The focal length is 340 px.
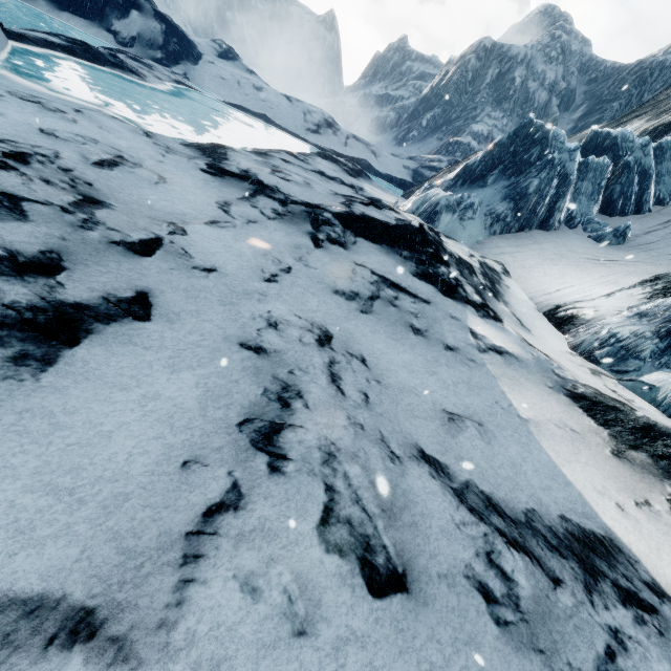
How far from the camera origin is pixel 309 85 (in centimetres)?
7894

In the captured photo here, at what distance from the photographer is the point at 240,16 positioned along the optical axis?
68062mm

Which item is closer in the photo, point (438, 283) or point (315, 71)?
point (438, 283)

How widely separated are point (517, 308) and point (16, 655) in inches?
552

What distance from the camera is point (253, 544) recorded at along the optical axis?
8.65 feet

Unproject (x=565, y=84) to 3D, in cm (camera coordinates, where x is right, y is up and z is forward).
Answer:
(3728, 4067, 5434)

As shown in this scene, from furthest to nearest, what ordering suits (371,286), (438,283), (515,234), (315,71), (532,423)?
1. (315,71)
2. (515,234)
3. (438,283)
4. (371,286)
5. (532,423)

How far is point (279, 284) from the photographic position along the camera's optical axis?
247 inches

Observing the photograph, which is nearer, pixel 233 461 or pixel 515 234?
pixel 233 461

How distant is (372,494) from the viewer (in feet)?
11.0

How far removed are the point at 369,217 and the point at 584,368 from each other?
25.0ft

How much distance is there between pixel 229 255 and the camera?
6.25 metres

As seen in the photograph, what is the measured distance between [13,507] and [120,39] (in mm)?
42053

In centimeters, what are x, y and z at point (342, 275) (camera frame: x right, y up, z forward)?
(16, 139, 771)

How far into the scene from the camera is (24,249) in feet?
12.9

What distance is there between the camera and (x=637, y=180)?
73.2 feet

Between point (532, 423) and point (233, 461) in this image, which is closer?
point (233, 461)

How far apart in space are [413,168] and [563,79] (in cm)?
3984

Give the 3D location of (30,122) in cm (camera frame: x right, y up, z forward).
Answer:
(-659, 461, 725)

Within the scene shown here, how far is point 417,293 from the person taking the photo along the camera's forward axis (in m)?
8.60

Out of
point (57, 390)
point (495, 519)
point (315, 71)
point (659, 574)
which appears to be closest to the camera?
point (57, 390)

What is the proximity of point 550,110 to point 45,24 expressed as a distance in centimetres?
7427

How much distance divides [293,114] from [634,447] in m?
40.4
